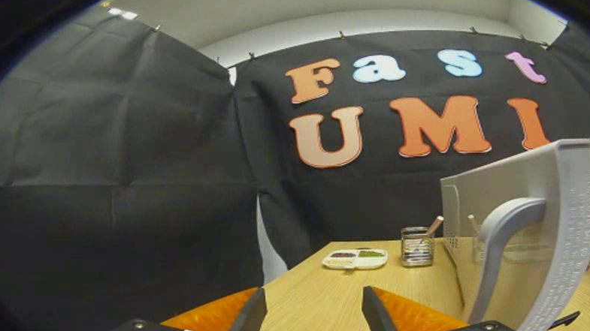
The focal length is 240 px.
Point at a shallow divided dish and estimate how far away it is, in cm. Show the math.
Position in the image: (355, 257)
Edges: (322, 259), (387, 259)
Span in the image = 387 - 322 = 65 px
True span ≈ 17.3 cm
Depth = focal length * true span / span in the image = 240 * 17.3 / 65 = 63.9 cm
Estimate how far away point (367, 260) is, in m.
0.59
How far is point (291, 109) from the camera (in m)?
1.10
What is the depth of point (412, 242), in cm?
53.9
